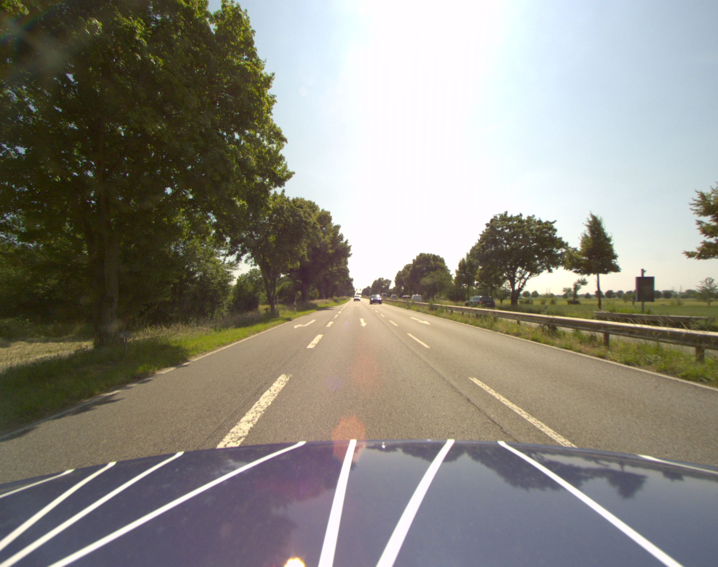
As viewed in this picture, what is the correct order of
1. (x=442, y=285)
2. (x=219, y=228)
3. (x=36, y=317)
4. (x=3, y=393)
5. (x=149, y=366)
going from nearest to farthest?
1. (x=3, y=393)
2. (x=149, y=366)
3. (x=219, y=228)
4. (x=36, y=317)
5. (x=442, y=285)

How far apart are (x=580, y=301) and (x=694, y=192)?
212 feet

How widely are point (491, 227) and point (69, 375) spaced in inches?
1462

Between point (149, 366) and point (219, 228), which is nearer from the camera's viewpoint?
point (149, 366)

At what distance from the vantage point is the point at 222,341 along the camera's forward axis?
10.5m

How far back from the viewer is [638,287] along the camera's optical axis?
672 inches

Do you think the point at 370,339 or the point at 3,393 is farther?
the point at 370,339

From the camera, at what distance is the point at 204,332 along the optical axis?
14272mm

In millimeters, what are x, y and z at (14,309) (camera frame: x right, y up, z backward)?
(-25763, -1974, -21000)

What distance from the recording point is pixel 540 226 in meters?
36.1

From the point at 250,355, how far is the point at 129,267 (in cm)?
485

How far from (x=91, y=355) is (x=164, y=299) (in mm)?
3368

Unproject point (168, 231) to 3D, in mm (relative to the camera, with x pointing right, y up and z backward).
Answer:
(-6297, 1706, -9475)

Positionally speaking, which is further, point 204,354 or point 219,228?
point 219,228

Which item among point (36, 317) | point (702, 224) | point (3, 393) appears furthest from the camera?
point (36, 317)

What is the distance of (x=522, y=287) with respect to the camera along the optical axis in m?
36.4

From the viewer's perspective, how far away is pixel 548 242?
36.3m

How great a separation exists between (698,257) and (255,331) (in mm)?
24937

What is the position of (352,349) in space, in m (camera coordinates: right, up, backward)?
(-0.19, -2.04, -8.79)

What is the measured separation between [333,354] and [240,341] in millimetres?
4611

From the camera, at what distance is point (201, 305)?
2484 centimetres

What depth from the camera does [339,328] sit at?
14734mm

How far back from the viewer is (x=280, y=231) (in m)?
22.8
